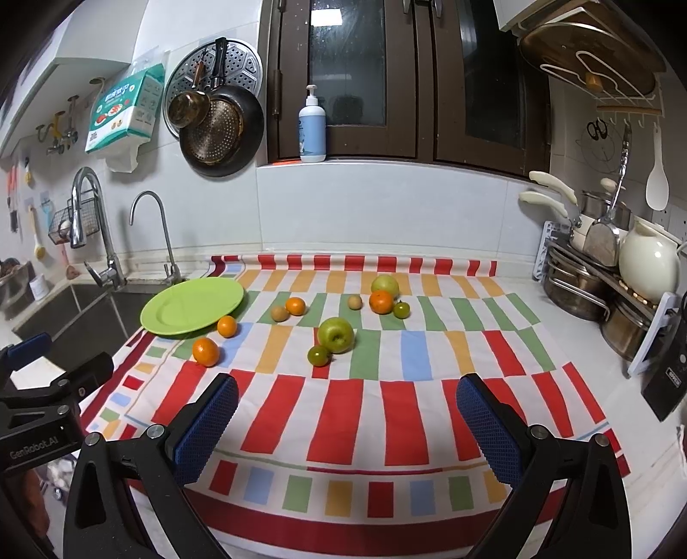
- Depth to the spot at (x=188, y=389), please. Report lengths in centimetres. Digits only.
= 28.4
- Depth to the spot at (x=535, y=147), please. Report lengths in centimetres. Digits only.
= 49.4
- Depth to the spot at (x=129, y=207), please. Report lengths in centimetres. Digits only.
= 56.9
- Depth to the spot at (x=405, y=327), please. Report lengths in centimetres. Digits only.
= 41.6
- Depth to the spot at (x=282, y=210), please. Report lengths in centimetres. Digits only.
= 57.4
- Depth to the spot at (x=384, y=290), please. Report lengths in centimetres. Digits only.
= 46.5
